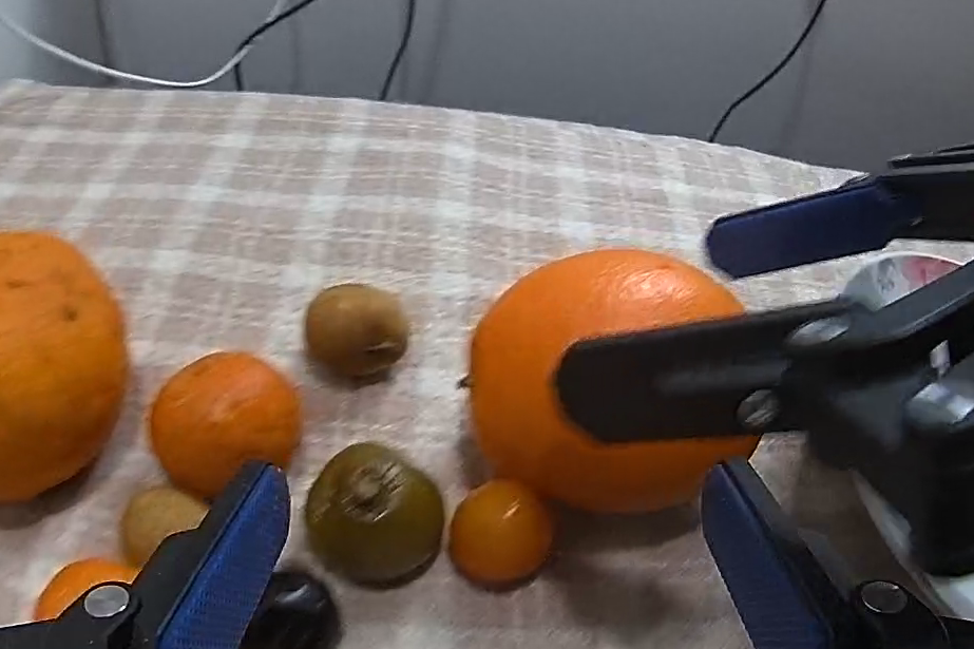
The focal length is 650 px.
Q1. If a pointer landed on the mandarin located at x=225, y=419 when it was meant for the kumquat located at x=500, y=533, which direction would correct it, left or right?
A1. Right.

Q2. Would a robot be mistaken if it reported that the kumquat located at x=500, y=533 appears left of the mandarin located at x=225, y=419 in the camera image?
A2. Yes.

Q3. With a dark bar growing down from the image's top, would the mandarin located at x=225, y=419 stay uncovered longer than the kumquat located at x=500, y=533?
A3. No.

